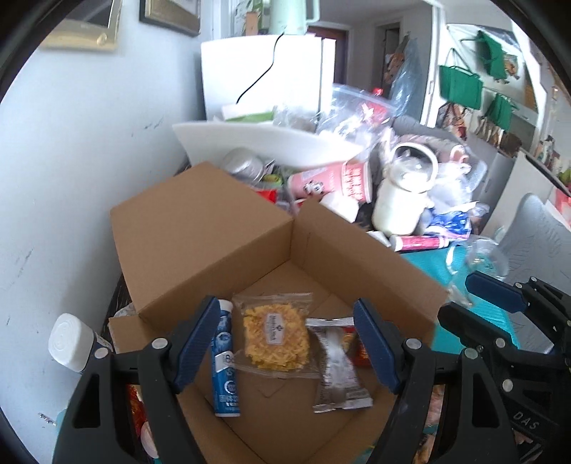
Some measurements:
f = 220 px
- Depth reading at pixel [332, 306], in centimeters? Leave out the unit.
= 29.7
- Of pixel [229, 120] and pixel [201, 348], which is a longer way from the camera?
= pixel [229, 120]
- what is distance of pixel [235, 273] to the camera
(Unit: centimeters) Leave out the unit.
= 27.1
